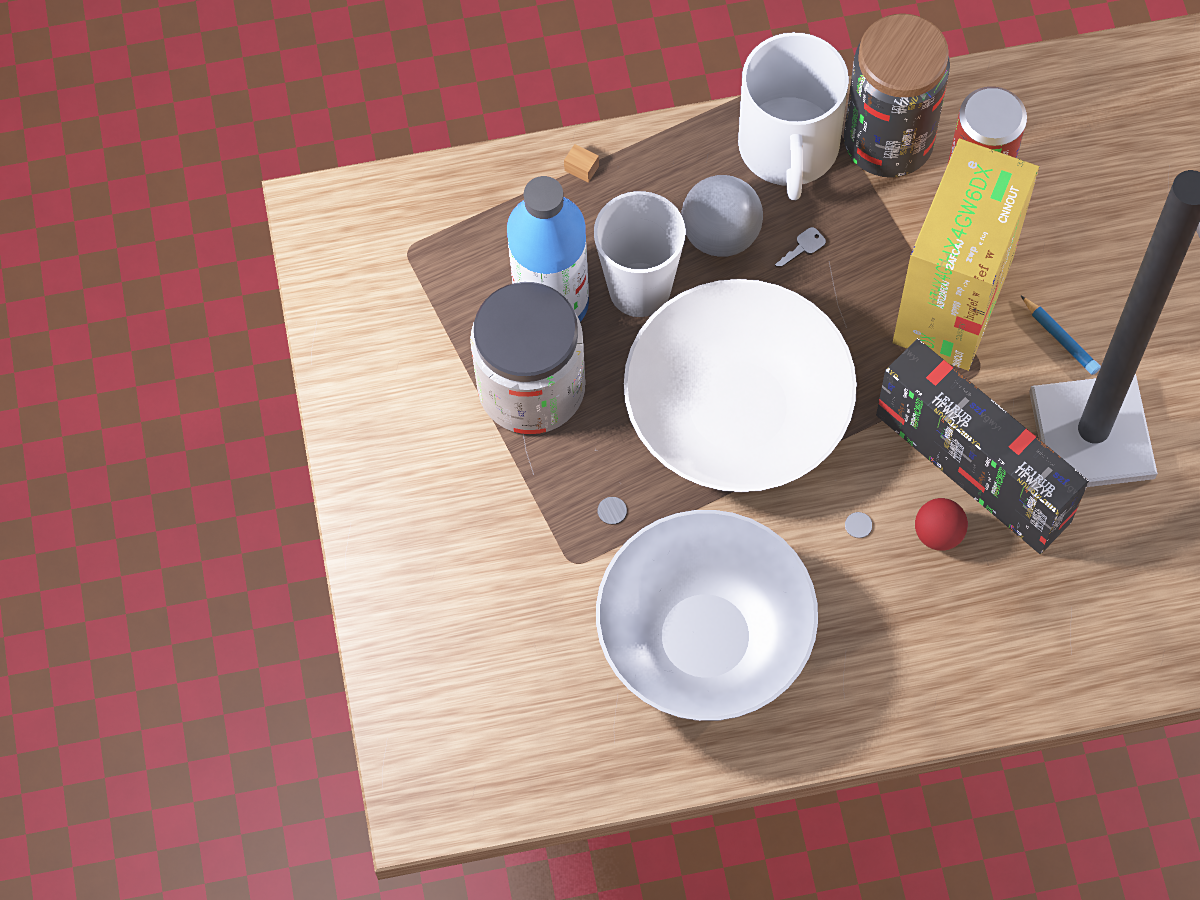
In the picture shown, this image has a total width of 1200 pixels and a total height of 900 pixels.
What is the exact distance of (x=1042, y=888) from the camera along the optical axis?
2699mm

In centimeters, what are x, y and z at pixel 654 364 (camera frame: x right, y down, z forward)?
(4.4, -6.9, 208.2)

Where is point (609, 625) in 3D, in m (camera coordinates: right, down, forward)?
(0.007, 0.134, 1.986)

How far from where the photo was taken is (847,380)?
205.4cm

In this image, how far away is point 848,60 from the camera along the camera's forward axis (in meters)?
3.081

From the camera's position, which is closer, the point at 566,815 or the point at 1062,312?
the point at 566,815

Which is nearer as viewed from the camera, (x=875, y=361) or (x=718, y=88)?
(x=875, y=361)

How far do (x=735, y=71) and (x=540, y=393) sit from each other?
1161 millimetres

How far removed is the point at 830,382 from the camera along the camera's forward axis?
2072 mm

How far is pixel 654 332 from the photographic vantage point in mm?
2077

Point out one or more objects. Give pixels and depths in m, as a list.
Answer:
- bowl (740, 385): 2.096 m

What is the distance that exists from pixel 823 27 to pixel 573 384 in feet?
3.906

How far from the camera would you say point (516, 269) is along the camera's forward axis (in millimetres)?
2038

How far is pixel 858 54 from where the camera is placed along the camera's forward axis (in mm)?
2068

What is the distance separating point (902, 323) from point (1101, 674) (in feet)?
1.043

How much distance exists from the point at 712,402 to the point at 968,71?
38.0 cm

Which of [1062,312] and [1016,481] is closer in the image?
[1016,481]

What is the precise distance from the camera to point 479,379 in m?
2.036
